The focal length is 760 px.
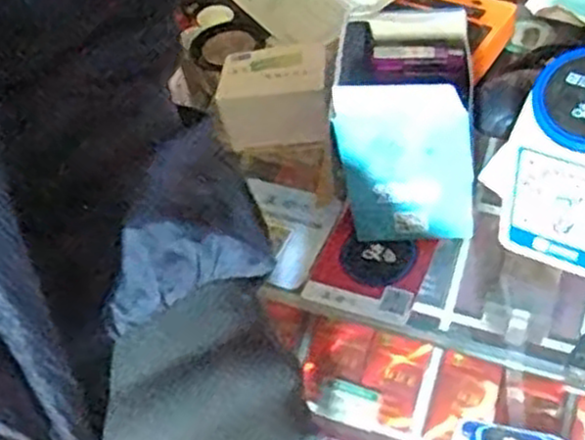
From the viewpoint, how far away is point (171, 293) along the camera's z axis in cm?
30.9

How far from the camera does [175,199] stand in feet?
1.054

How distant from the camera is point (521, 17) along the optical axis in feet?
2.135

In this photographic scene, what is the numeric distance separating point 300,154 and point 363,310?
14.9cm

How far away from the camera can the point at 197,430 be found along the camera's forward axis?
0.966 ft

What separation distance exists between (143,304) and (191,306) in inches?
0.71

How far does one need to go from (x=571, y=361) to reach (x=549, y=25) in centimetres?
32.3

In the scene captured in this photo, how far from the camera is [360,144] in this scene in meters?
0.466

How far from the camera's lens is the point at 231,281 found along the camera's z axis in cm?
32.3

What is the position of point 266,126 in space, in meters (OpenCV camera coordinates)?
(-0.018, -0.073, 0.600)

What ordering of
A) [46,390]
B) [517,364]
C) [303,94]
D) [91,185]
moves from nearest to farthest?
1. [46,390]
2. [91,185]
3. [517,364]
4. [303,94]

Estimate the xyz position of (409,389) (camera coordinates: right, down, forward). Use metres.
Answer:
(0.109, 0.153, 0.710)

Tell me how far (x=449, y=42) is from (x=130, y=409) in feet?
1.073

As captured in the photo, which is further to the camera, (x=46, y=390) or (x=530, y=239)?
(x=530, y=239)

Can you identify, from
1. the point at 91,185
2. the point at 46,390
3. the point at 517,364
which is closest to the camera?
the point at 46,390

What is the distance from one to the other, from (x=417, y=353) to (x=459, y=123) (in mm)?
320

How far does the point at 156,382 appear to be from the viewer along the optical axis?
0.994 ft

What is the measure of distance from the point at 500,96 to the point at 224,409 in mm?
364

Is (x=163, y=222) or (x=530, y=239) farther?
(x=530, y=239)

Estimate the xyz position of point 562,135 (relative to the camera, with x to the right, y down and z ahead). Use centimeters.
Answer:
(15.8, -4.8, 42.6)

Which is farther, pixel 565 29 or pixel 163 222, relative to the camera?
pixel 565 29

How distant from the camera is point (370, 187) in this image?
497mm

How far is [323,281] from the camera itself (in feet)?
1.726
